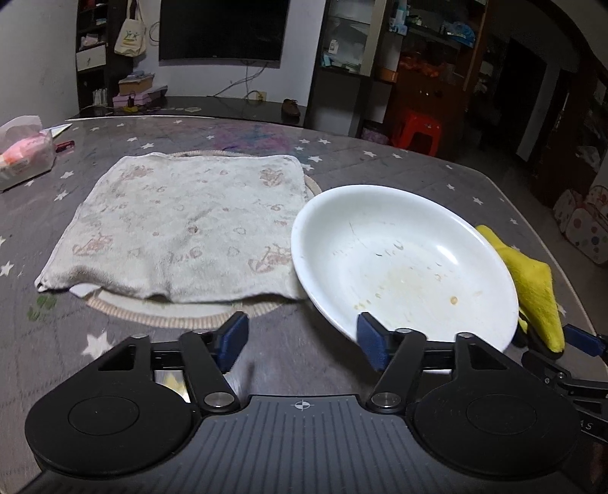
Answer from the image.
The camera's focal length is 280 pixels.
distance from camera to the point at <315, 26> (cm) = 171
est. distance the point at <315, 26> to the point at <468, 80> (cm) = 141
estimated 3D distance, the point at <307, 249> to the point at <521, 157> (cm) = 542
